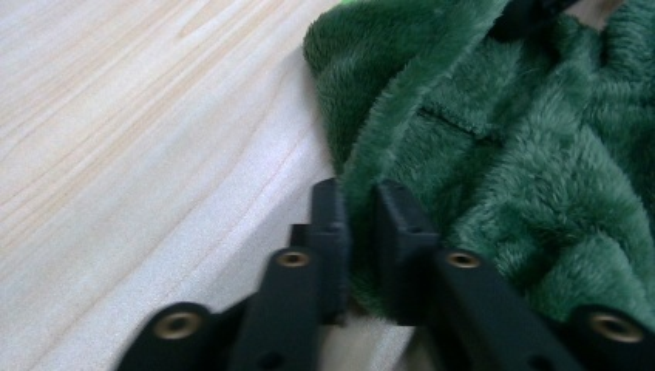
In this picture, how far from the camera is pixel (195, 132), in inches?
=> 4.9 inches.
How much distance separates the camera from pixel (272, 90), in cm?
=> 13.7 centimetres.
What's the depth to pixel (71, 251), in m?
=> 0.105 metres.
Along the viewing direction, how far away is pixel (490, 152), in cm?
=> 10.0 centimetres.
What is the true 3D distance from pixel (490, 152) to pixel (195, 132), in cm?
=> 10.2 centimetres.
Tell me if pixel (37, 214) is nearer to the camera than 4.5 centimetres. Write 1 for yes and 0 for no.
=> 0
